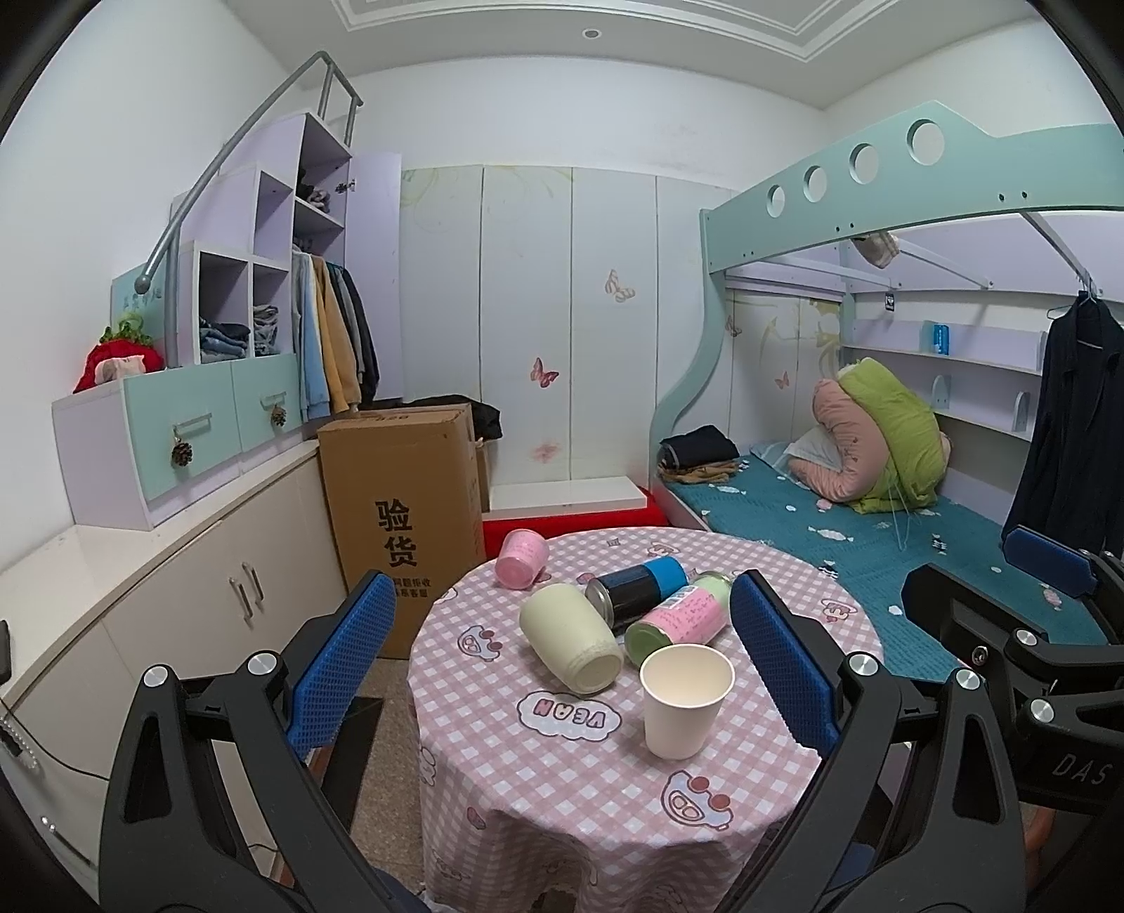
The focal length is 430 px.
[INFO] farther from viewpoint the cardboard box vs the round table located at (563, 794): the cardboard box
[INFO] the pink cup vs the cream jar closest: the cream jar
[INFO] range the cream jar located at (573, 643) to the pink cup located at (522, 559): 20.6 cm
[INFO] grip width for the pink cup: 6.5 cm
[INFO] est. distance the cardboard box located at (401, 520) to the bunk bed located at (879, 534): 154.7 cm
